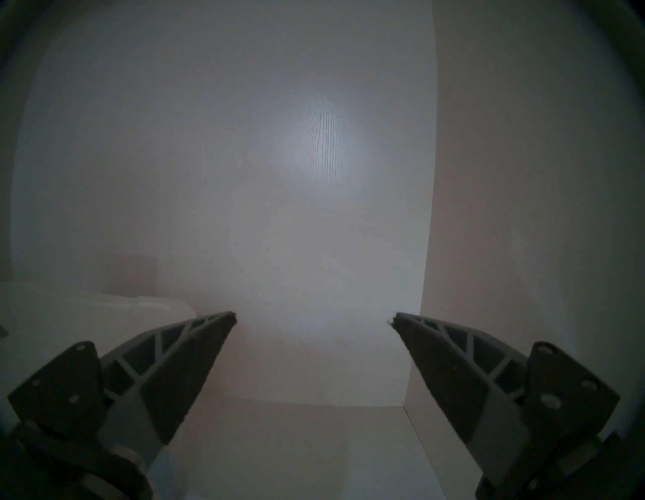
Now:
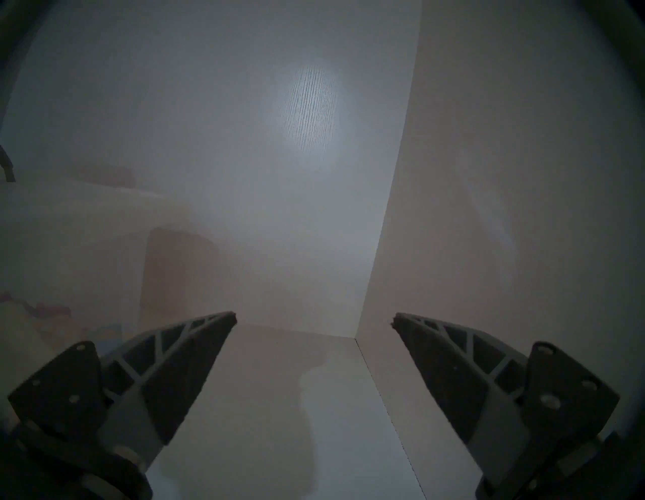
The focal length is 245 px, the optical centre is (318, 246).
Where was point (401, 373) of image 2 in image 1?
[458, 459]
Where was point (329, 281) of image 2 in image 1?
[370, 352]
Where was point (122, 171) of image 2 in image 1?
[144, 259]
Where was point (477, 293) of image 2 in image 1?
hidden
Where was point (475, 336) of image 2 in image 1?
on the gripper
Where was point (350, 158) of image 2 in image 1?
[379, 222]
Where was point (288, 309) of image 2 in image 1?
[329, 384]
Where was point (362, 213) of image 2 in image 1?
[398, 277]
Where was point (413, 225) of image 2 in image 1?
[461, 300]
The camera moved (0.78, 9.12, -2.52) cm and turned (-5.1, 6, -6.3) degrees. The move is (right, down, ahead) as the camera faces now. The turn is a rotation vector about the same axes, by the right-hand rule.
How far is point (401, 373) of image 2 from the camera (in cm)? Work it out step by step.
Match in image 1: (458, 459)
Lens distortion: too large to triangulate
Depth by eye: about 31.2 cm
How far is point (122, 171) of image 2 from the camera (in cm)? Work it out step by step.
Match in image 1: (144, 259)
Lens distortion: too large to triangulate
Depth by eye: about 40.7 cm
